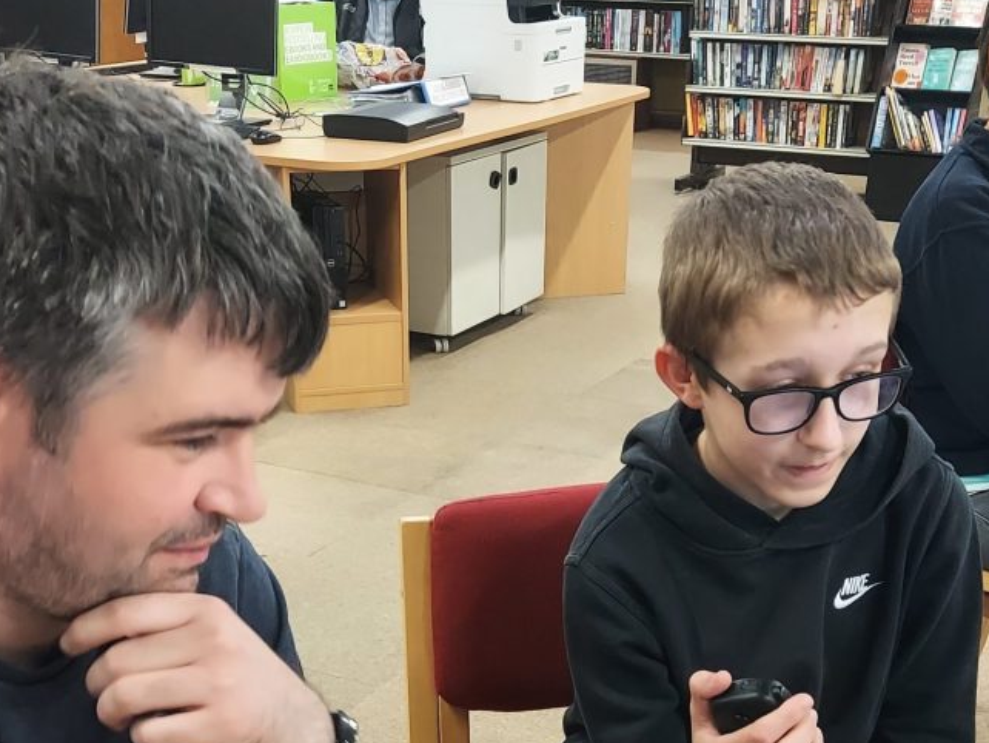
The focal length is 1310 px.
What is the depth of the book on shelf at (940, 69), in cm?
614.1
